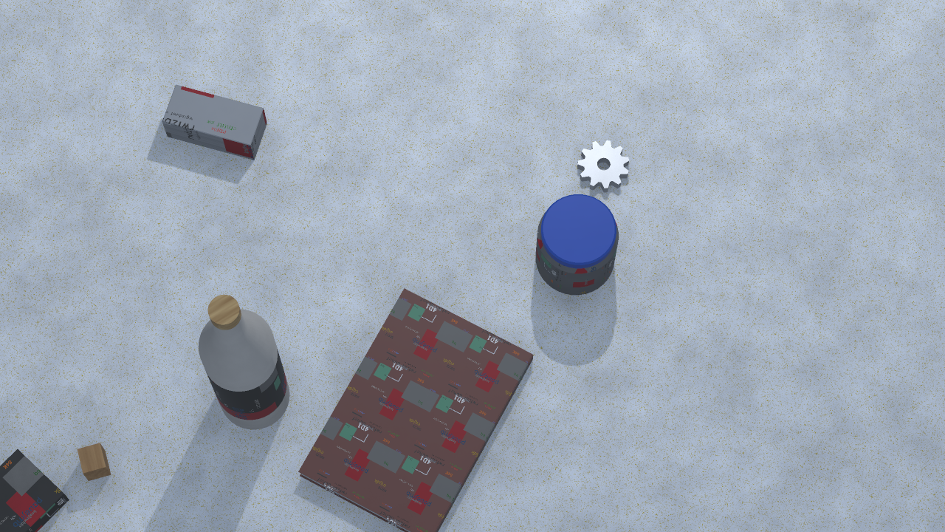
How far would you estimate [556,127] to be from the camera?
7.945ft

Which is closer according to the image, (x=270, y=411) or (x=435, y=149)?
(x=270, y=411)

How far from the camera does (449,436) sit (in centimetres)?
228.5

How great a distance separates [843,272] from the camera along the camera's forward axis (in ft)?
7.758

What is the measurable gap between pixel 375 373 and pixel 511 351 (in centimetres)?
14.8

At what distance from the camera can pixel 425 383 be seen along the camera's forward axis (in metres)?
2.304

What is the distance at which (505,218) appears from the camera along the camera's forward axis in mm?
2386

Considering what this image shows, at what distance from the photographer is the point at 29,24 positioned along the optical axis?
2464 millimetres

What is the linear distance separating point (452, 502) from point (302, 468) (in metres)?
0.163

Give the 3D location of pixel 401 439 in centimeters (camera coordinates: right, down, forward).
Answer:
(-7.6, 18.4, 228.4)

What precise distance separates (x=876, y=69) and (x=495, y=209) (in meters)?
0.467

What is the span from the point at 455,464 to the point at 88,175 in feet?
1.744

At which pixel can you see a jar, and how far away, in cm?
(576, 244), 227.1 cm

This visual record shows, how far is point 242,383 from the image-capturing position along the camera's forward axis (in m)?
2.138

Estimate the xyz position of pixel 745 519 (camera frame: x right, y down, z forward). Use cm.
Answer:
(28.9, 26.8, 227.4)

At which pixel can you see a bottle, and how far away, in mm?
[243, 365], 2115 mm

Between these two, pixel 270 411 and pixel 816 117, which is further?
pixel 816 117

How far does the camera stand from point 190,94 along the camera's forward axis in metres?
2.387
